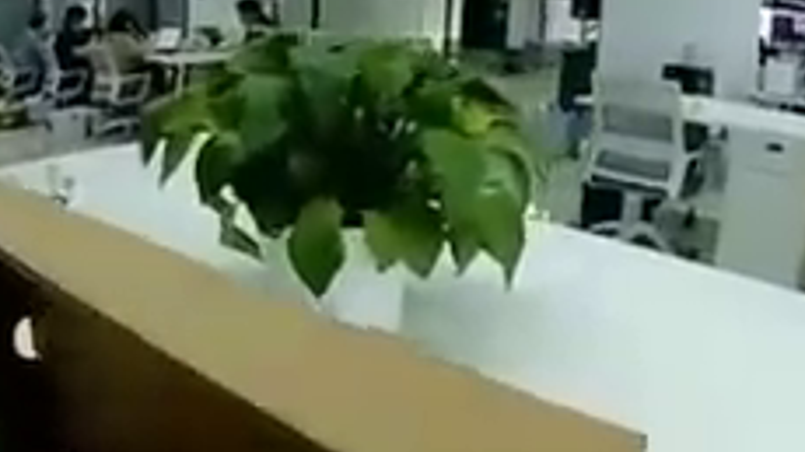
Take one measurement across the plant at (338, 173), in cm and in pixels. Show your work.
Physical span ~ 19.5 cm
Opposite edges: (332, 282), (346, 45)
Span in pixels = sqrt((346 - 332)**2 + (282 - 45)**2) = 237 px
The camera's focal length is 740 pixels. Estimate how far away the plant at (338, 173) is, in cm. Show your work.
Distance from the camera = focal length * physical span / span in pixels = 740 * 19.5 / 237 = 60.9 cm
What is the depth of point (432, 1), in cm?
572.6
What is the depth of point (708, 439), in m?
0.575
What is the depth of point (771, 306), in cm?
86.7
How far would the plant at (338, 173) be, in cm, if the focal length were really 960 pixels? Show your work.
Distance from the camera = focal length * physical span / span in pixels = 960 * 19.5 / 237 = 79.0 cm
